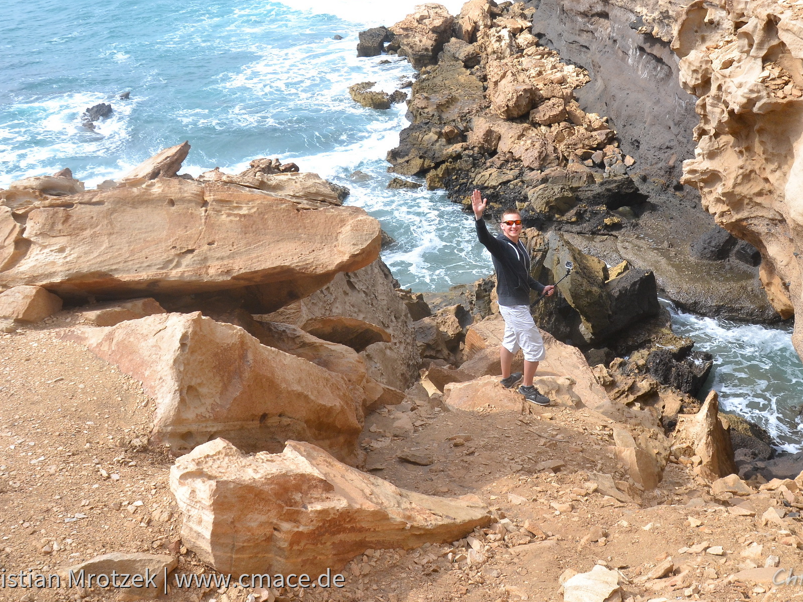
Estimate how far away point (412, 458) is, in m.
5.43
